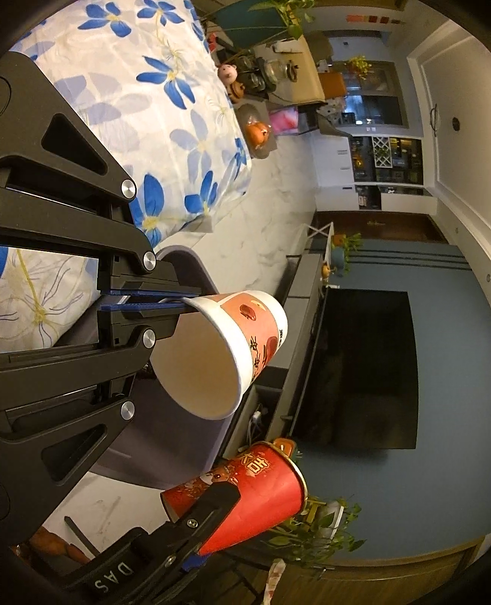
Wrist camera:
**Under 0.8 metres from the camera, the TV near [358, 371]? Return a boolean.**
False

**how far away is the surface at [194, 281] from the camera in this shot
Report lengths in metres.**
0.24

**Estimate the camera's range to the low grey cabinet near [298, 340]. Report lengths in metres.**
1.48

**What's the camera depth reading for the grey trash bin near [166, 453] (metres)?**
0.25

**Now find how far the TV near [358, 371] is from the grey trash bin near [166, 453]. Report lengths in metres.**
1.50

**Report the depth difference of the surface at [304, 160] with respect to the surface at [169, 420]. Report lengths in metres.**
2.88

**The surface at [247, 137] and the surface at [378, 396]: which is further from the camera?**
surface at [378, 396]

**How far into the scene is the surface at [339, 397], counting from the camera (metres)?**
1.33

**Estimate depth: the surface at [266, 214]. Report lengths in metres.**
1.86

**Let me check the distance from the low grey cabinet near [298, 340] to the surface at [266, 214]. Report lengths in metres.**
1.08

